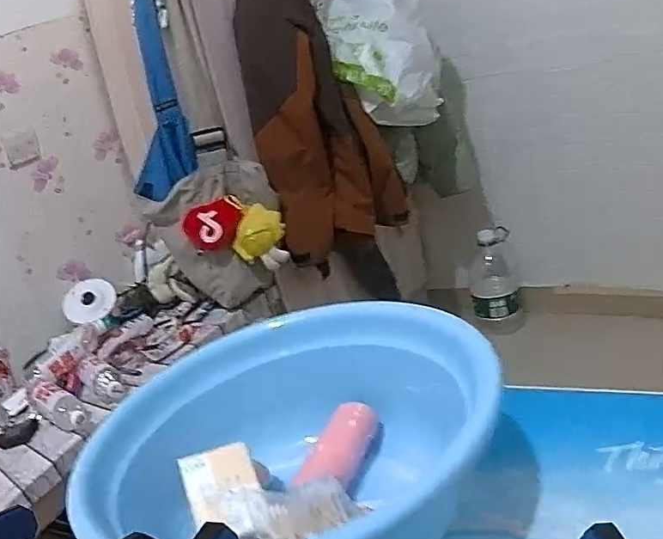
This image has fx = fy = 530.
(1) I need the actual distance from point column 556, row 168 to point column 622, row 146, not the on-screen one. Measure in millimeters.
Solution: Straight line: 212 millimeters.
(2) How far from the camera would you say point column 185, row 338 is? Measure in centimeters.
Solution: Depth: 107.0 centimeters.
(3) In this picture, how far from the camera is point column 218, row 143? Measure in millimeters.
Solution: About 1078 millimeters from the camera.
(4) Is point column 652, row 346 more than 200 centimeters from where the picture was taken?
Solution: Nope
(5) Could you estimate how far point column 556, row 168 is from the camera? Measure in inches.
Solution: Roughly 56.9 inches from the viewpoint.
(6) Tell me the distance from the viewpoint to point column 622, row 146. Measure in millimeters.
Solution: Roughly 1306 millimeters.
